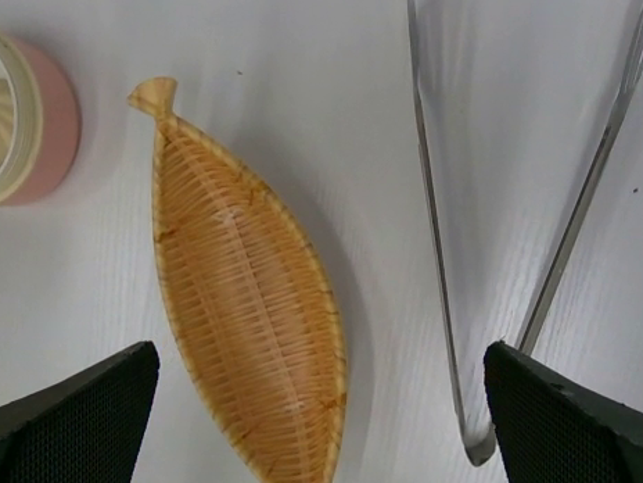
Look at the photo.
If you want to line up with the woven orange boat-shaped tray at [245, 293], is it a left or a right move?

left

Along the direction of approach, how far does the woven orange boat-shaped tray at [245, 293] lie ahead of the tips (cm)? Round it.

14 centimetres

